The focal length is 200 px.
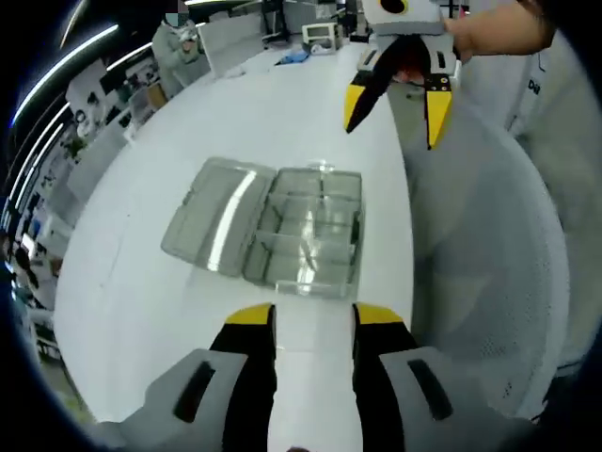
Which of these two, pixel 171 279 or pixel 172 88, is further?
pixel 172 88

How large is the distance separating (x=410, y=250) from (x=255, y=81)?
831mm

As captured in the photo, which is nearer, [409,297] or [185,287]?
[409,297]

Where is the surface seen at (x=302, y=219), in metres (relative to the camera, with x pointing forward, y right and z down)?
(0.286, -0.011, 0.001)

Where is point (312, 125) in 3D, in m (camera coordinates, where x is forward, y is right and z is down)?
(0.413, 0.006, -0.208)

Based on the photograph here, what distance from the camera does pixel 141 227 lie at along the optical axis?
12.70 inches

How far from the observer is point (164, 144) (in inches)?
19.80

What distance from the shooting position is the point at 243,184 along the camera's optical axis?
0.910 feet

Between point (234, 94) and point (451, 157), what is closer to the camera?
point (451, 157)

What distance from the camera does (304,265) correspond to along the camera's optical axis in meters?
0.250

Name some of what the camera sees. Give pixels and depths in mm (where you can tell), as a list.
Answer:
- open box (306, 231): 275 mm
- desk (141, 291)

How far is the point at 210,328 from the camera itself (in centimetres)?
21.4

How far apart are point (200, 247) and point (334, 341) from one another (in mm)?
197

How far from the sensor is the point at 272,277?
24.4 cm

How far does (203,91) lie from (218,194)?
0.879 metres

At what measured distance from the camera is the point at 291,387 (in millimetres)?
170

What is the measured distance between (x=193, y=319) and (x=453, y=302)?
1.118 ft

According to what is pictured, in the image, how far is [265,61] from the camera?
894mm
